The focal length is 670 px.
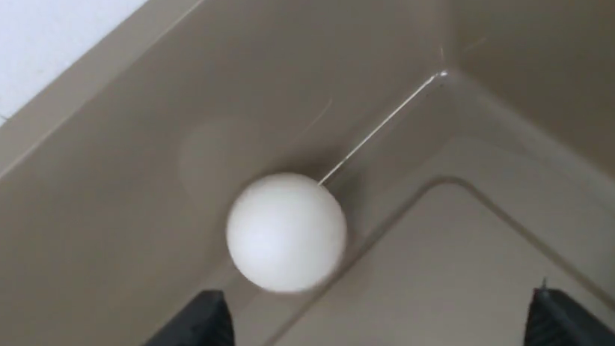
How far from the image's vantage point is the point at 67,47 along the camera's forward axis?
0.196m

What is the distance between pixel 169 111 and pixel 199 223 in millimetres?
52

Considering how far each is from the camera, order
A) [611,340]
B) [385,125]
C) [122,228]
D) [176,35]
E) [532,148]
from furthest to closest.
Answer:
[385,125] → [532,148] → [122,228] → [176,35] → [611,340]

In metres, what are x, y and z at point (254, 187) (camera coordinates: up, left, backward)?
(-0.005, 0.018, -0.236)

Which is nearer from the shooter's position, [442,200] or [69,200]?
[69,200]

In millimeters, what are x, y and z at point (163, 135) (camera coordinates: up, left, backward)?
(11, 43, -206)

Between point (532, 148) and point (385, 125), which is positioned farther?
point (385, 125)

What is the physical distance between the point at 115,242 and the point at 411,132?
112mm

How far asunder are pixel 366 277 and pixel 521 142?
74 mm

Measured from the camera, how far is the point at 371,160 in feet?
0.838

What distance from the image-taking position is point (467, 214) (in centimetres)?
23.5

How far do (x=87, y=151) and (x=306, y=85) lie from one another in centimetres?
7.6

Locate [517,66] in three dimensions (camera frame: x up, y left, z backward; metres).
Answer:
(0.037, -0.073, -0.232)

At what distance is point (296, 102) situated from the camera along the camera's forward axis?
0.235 meters

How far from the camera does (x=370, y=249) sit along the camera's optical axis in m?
0.240

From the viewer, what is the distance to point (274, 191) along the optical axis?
0.739 feet

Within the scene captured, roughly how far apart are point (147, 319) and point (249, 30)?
115 mm

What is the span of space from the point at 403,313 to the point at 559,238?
58 mm

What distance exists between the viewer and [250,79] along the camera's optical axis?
21.5 cm

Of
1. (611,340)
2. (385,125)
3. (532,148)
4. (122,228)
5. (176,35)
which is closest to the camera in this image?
(611,340)

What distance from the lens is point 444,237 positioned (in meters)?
0.234

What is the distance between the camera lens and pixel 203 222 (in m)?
0.241

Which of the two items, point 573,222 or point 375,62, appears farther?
point 375,62
